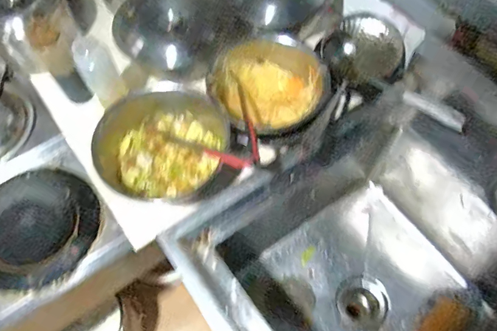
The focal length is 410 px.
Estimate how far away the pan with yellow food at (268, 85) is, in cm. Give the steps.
Edges: (205, 83), (330, 83)
Actual size ≈ 25.0 cm
Size in pixels = 330 - 205 = 125 px
Distance from the camera = focal length · actual size / size in pixels = 410 · 25.0 / 125 = 82.0 cm
